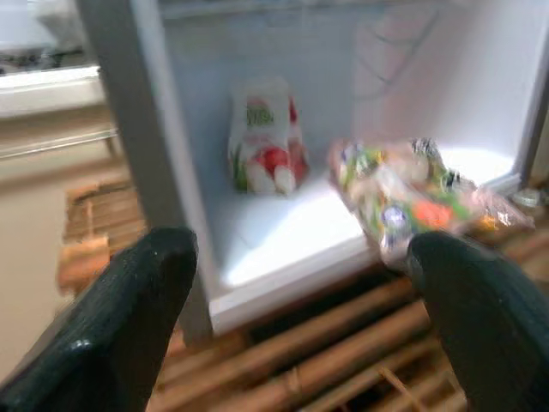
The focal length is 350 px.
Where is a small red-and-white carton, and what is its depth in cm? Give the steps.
Position in the image: (262, 137)
Opposite edges: (267, 76), (267, 195)
Size in the image = 195 - 76 = 119 px
Real size ≈ 12.1 cm
Depth = focal length * real size / size in the image = 350 * 12.1 / 119 = 35.6 cm
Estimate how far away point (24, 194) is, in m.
0.550
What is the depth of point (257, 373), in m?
0.253
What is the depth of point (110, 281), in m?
0.067
